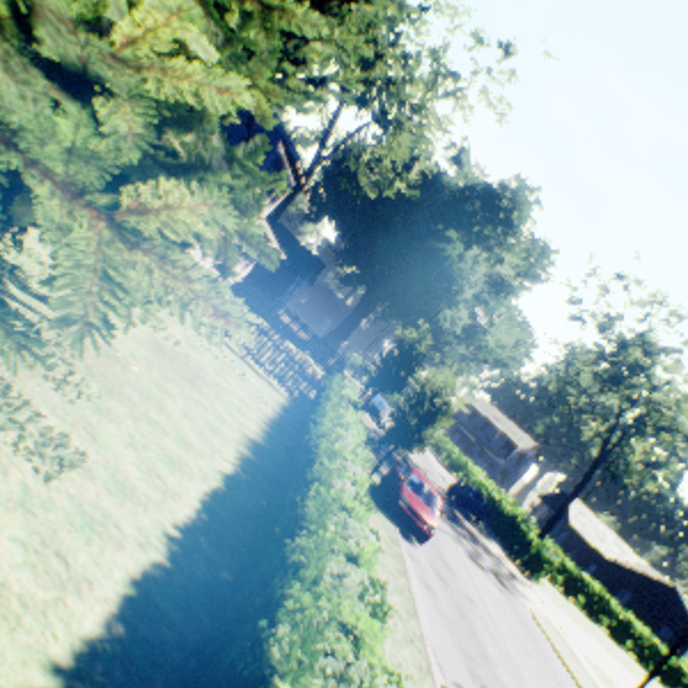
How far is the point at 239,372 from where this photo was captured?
86.4 ft

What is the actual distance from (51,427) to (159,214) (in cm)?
749

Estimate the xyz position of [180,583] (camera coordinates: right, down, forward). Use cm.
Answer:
(-199, 294, 922)

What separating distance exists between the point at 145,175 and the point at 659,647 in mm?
63546

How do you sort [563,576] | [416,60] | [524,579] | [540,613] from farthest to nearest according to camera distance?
1. [563,576]
2. [416,60]
3. [524,579]
4. [540,613]

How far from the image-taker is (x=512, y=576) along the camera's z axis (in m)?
38.5

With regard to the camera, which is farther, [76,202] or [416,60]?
[416,60]

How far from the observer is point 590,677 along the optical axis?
28885 millimetres

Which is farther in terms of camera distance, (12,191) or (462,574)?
(462,574)

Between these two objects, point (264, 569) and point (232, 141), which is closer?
point (264, 569)

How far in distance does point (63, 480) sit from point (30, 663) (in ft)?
10.9

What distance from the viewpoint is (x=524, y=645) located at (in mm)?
24088

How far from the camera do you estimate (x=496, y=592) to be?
96.5 ft

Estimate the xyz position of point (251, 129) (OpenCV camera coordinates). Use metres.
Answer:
(-4.27, -10.04, 34.37)

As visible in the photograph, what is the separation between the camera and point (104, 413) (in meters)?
12.2

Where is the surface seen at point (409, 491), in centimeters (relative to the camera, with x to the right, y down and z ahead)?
(228, 504, 2507)

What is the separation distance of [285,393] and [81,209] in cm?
2790

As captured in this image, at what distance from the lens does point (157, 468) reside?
11943 millimetres

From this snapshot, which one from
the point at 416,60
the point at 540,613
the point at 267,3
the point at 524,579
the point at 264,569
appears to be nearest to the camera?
the point at 267,3

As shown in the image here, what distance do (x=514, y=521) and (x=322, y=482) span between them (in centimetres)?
4348

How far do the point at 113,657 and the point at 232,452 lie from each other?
940 cm

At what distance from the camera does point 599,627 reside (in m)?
57.0

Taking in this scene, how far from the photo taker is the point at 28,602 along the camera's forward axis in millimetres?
6717
